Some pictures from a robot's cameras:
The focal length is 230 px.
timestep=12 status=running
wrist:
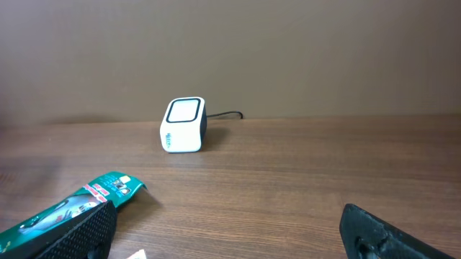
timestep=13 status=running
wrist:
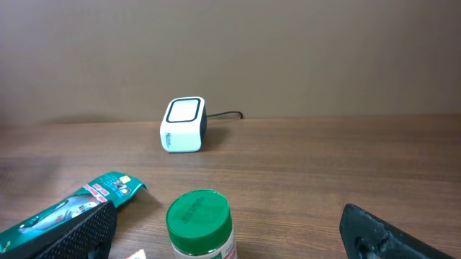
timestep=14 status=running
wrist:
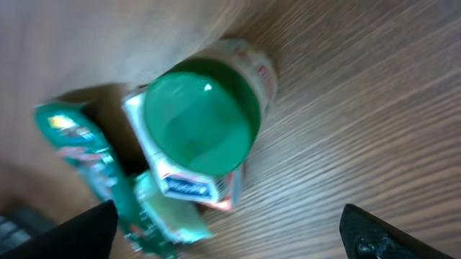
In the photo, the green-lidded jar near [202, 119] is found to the left of the gripper.
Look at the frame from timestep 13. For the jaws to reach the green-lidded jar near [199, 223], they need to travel 3 cm left, 10 cm down and 9 cm forward.
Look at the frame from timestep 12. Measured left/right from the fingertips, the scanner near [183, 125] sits 10 cm left.
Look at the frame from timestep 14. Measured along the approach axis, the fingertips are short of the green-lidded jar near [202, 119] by 4 cm.
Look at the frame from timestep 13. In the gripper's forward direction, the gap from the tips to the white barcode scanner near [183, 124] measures 39 cm.
